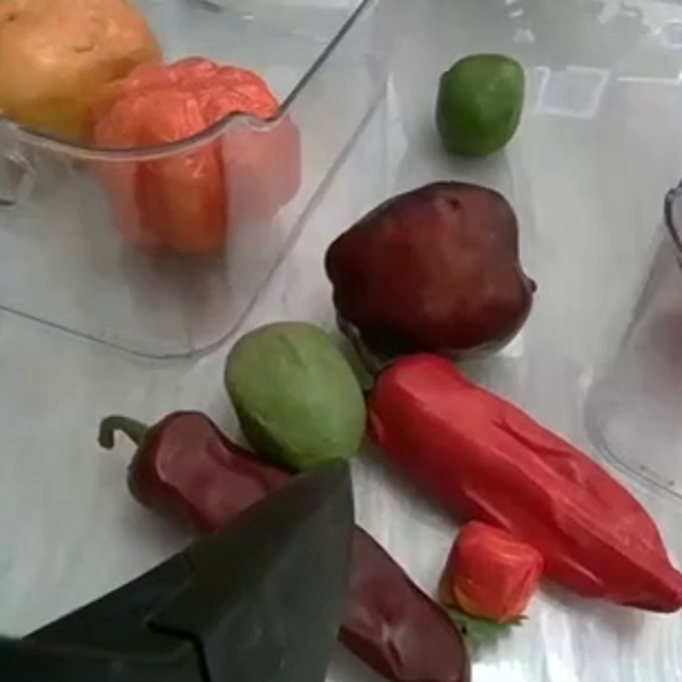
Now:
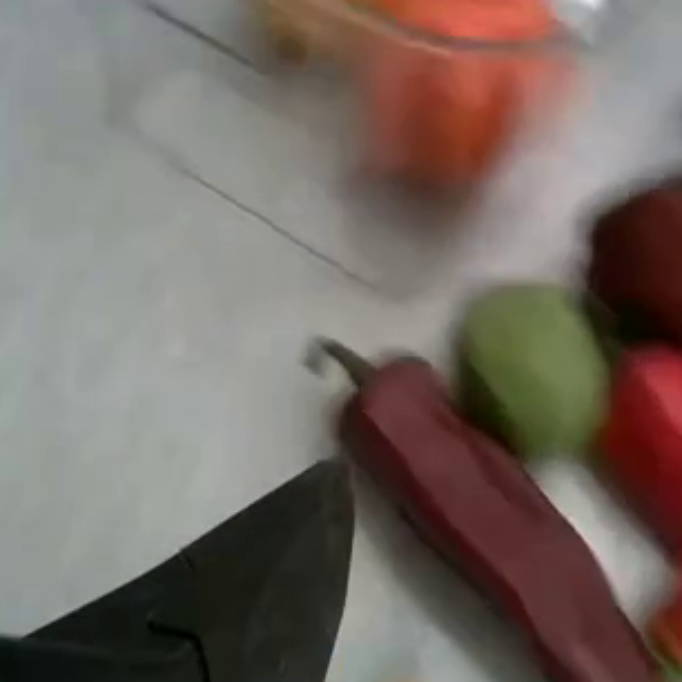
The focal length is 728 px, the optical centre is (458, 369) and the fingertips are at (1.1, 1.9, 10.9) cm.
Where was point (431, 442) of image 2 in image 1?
[215, 482]
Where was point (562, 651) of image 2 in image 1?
[371, 634]
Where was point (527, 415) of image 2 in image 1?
[296, 439]
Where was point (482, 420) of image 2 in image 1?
[264, 452]
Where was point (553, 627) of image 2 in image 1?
[358, 615]
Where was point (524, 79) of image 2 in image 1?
[238, 156]
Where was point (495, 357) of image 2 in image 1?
[261, 395]
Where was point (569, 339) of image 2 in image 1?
[327, 365]
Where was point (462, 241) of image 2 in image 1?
[230, 298]
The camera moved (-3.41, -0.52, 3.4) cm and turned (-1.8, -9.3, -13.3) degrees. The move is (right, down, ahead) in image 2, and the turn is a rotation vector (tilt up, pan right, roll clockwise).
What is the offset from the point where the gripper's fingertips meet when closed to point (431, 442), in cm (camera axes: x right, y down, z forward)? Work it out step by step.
Match in image 1: (215, 482)
Lens distortion: small
With the camera's turn undone = (215, 482) rotated by (1.8, 9.3, 13.3) degrees = (324, 412)
Parallax in x = 324 - 431 = -107 px
Pixels from centre = 324 - 458 = -134 px
Depth = (focal length × move right - pixels from centre × move ahead) / parallax = (728 × (-3.41) - (-134) × 3.4) / (-107) = (-2482.48 - (-455.6)) / (-107) = -2026.88 / (-107) = 18.9 cm
Right of the camera = (x - centre x) × depth / focal length = (431 - 458) × 18.9 / 728 = -0.7 cm
Down from the camera = (y - centre y) × depth / focal length = (442 - 369) × 18.9 / 728 = 1.9 cm
Offset = (right, down, depth) - fingertips = (-0.7, 1.9, 18.9) - (1.1, 1.9, 10.9) = (-1.8, 0.0, 8.0) cm
Would the fingertips close on that exact spot? no
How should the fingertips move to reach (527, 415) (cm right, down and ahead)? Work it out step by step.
Match in image 1: (296, 439)
Lens distortion: small
With the camera's turn undone = (296, 439) rotated by (1.8, 9.3, 13.3) degrees = (407, 390)
Parallax in x = 407 - 527 = -120 px
Pixels from centre = 407 - 458 = -51 px
Depth = (focal length × move right - pixels from centre × move ahead) / parallax = (728 × (-3.41) - (-51) × 3.4) / (-120) = (-2482.48 - (-173.4)) / (-120) = -2309.08 / (-120) = 19.2 cm
Right of the camera = (x - centre x) × depth / focal length = (527 - 458) × 19.2 / 728 = 1.8 cm
Down from the camera = (y - centre y) × depth / focal length = (415 - 369) × 19.2 / 728 = 1.2 cm
Offset = (right, down, depth) - fingertips = (1.8, 1.2, 19.2) - (1.1, 1.9, 10.9) = (0.7, -0.7, 8.3) cm
Would the fingertips close on that exact spot? no
